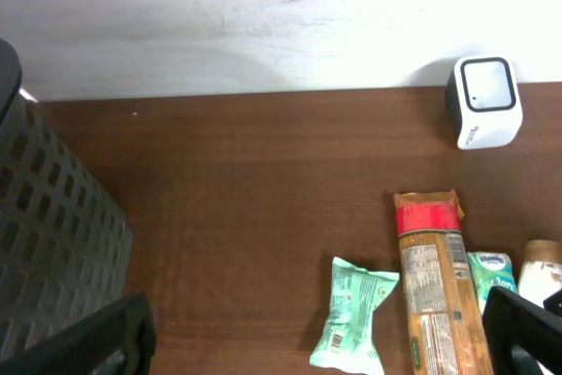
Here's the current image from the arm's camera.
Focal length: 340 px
If the gripper were to line up with the green packet seen at (362, 286), would it shift left or right?
(1) left
(2) right
2
how far ahead of the gripper tips is the green packet seen at (362, 286) along its axis
(1) 24.5cm
(2) 5.2cm
(3) 14.6cm
(4) 8.7cm
1
